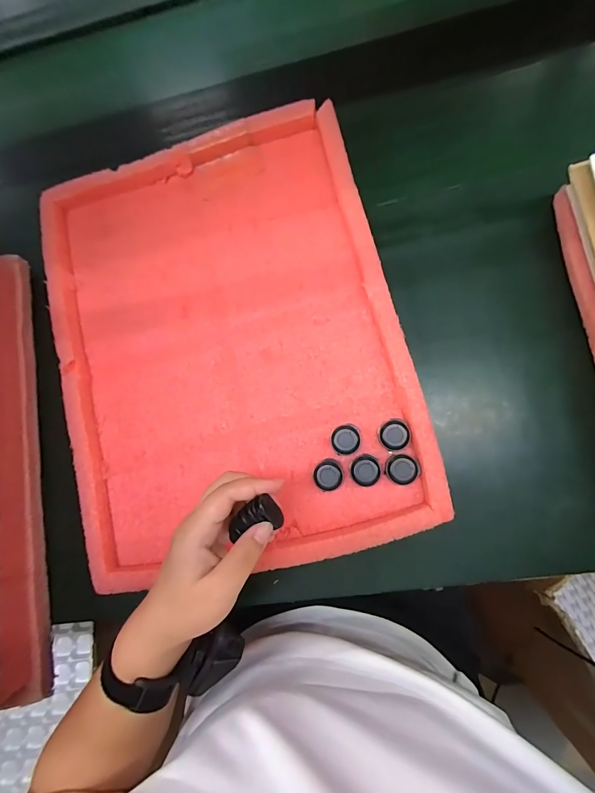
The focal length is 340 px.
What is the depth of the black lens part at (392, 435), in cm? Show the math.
Opposite edges: (394, 419), (394, 451)
True size ≈ 3.1 cm
Size in pixels = 451 − 419 = 32 px
Distance from the camera = focal length × true size / size in pixels = 340 × 3.1 / 32 = 32.9 cm
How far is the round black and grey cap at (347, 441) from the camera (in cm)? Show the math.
Opposite edges: (345, 424), (345, 455)
True size ≈ 3.0 cm
Size in pixels = 455 − 424 = 31 px
Distance from the camera = focal length × true size / size in pixels = 340 × 3.0 / 31 = 32.9 cm
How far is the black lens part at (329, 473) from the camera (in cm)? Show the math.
Opposite edges: (327, 459), (327, 491)
True size ≈ 3.2 cm
Size in pixels = 491 − 459 = 32 px
Distance from the camera = focal length × true size / size in pixels = 340 × 3.2 / 32 = 34.0 cm
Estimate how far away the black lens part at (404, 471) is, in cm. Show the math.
Opposite edges: (385, 470), (419, 470)
True size ≈ 3.2 cm
Size in pixels = 419 − 385 = 34 px
Distance from the camera = focal length × true size / size in pixels = 340 × 3.2 / 34 = 32.0 cm
